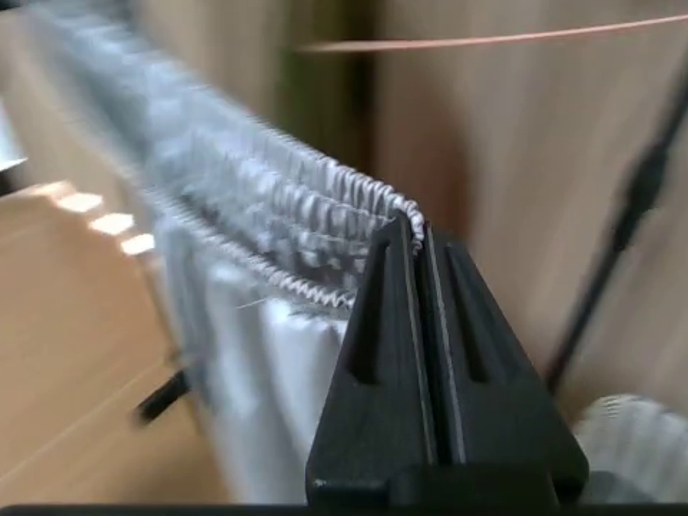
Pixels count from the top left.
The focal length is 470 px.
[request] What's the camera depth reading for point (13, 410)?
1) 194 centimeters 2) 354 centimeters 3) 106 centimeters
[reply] 3
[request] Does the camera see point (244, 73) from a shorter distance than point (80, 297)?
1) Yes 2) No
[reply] 1
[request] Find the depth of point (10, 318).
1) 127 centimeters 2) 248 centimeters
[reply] 1
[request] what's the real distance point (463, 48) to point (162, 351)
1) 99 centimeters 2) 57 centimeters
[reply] 1
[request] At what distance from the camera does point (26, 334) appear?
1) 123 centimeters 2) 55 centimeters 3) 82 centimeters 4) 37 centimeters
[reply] 1
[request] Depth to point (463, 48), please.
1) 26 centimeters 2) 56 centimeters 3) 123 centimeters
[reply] 2
